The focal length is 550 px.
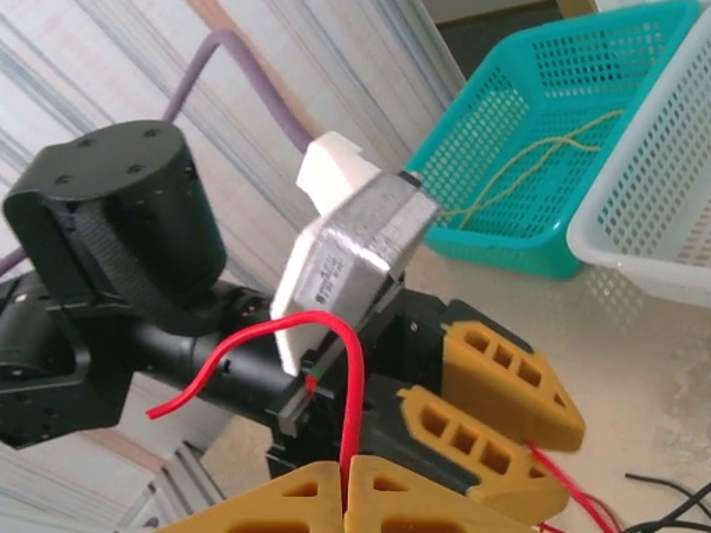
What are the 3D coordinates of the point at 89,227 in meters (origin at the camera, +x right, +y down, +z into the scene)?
(-0.092, -0.013, 0.189)

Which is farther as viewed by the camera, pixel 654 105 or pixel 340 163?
pixel 654 105

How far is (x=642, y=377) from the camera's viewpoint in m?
0.47

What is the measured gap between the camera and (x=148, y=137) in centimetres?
21.4

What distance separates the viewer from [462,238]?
1.859 feet

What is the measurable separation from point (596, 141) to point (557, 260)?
0.726 ft

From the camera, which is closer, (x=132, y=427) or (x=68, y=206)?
(x=68, y=206)

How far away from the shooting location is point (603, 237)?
1.607 ft

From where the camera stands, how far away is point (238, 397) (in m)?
0.22

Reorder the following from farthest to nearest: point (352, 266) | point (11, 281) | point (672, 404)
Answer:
point (672, 404), point (11, 281), point (352, 266)

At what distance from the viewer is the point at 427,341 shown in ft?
0.72

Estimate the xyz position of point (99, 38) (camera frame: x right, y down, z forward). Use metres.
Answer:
(-0.304, -0.271, 0.651)

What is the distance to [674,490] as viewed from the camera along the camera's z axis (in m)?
0.41

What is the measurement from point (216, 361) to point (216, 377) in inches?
0.52

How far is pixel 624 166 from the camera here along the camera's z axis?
1.656ft

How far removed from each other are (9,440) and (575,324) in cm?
48.2

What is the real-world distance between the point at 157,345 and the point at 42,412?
0.201 ft
